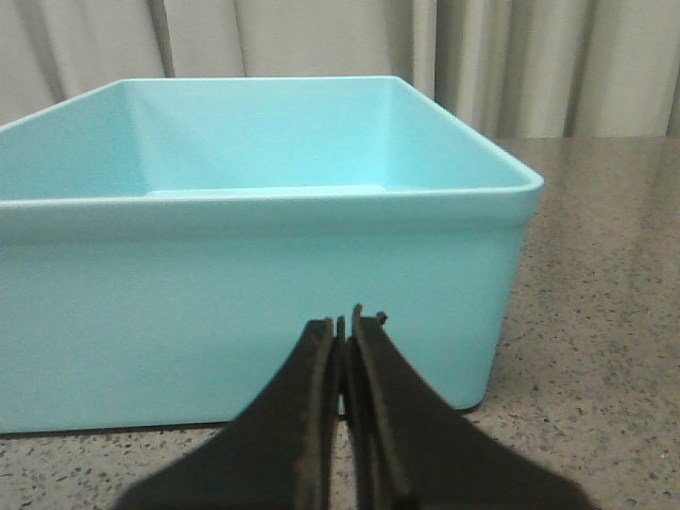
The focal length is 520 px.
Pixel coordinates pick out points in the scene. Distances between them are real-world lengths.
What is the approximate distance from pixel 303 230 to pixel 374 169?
315 millimetres

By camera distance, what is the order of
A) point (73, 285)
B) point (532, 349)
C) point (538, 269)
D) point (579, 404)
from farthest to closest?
point (538, 269), point (532, 349), point (579, 404), point (73, 285)

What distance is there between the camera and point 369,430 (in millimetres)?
85

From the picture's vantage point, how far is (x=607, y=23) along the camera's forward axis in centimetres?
65.0

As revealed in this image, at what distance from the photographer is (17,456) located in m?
0.202

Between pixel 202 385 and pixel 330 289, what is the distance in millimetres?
65

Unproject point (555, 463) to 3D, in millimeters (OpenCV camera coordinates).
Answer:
(80, 87, 197)

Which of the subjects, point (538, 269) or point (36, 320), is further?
point (538, 269)

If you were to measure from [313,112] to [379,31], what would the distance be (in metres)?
0.220

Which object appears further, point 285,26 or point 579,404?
point 285,26

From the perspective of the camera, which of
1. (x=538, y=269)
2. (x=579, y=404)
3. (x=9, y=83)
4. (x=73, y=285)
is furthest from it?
(x=9, y=83)

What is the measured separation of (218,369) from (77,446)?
66mm

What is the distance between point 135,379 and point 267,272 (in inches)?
2.73

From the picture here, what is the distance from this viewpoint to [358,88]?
451 mm

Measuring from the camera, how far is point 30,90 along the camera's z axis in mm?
618

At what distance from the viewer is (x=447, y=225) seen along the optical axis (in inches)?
6.90

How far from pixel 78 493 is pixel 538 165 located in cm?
51.3

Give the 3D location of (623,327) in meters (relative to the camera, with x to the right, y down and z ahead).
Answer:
(0.149, 0.051, 0.277)

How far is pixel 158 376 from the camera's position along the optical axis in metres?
0.198

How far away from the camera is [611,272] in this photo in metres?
0.335

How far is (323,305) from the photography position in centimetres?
18.8

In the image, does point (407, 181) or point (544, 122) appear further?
point (544, 122)

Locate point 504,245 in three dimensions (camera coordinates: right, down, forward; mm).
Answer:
(57, 5, 182)
